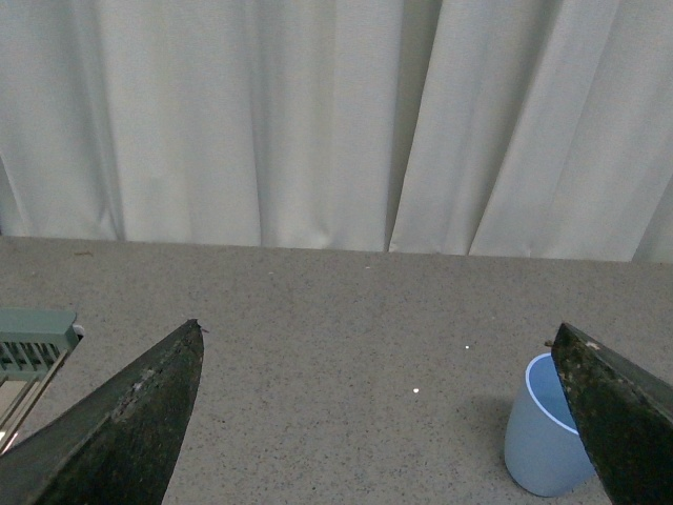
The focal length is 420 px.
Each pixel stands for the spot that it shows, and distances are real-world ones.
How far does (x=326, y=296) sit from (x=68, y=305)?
12.45 inches

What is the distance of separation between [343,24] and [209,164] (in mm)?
245

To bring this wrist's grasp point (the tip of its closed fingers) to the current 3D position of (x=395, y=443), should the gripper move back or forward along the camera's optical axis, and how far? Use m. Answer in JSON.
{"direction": "forward", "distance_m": 0.278}

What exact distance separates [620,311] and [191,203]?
61.2cm

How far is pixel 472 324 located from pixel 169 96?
471 millimetres

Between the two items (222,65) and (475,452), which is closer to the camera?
(475,452)

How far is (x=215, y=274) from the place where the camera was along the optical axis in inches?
22.63

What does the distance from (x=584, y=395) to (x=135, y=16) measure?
0.563m

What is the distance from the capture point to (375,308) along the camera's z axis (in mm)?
534

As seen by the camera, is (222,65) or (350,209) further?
(350,209)

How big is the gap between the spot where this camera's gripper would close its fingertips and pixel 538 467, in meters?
0.305

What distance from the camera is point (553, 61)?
1.594 ft

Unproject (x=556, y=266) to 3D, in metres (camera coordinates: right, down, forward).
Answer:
(0.342, 0.012, 0.646)

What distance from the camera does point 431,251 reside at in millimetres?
648

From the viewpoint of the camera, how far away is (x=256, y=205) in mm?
602

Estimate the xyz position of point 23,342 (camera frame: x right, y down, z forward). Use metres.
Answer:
(-0.337, 0.090, 0.449)

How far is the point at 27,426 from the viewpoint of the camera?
37.6cm

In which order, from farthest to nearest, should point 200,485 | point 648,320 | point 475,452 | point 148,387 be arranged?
point 648,320
point 475,452
point 200,485
point 148,387

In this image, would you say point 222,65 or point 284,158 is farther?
point 284,158

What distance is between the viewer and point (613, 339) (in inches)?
20.40

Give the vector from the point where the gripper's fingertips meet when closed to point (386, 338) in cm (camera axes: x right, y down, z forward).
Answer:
(4.8, 7.4, 38.9)

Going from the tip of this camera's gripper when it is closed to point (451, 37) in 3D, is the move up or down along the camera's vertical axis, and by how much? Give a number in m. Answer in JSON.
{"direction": "up", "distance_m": 0.270}

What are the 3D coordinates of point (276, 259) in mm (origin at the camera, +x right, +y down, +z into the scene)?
(-87, 1, 613)

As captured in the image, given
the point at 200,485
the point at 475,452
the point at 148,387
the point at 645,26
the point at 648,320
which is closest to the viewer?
the point at 148,387

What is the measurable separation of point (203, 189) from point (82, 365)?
0.886 feet

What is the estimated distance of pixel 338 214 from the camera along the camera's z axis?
61.1 cm

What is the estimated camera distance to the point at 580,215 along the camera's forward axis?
0.615 m
